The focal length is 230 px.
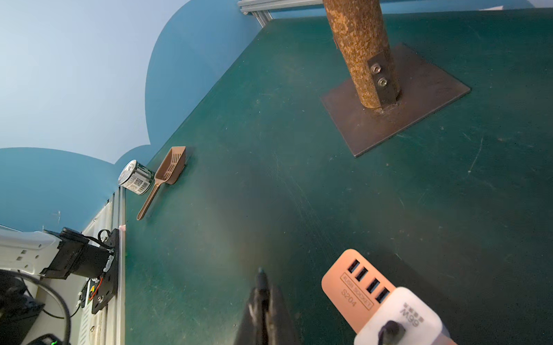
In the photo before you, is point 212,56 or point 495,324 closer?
point 495,324

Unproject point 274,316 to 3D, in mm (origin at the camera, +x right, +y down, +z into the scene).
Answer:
(-1, 46, 81)

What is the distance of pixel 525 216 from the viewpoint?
208 millimetres

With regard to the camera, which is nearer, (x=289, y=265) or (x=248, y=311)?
(x=248, y=311)

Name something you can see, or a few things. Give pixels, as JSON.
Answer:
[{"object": "dark cable plug", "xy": [260, 276]}]

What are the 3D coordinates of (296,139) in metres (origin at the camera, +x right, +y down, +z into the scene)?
(0.034, -0.054, 0.407)

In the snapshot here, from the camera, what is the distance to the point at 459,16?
348 millimetres

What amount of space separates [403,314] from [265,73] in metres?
0.567

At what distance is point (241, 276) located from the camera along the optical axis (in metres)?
0.329

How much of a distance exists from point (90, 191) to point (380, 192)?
0.887 meters

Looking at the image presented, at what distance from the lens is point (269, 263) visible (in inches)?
12.36

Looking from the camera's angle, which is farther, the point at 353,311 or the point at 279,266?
the point at 279,266

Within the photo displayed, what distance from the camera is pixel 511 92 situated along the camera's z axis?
26.2 centimetres

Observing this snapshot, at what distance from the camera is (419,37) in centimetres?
37.0

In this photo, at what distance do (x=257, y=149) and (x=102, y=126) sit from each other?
0.559 m

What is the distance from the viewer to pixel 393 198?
0.271 m

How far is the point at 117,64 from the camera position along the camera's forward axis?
63.9cm

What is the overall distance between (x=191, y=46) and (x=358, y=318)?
0.775m
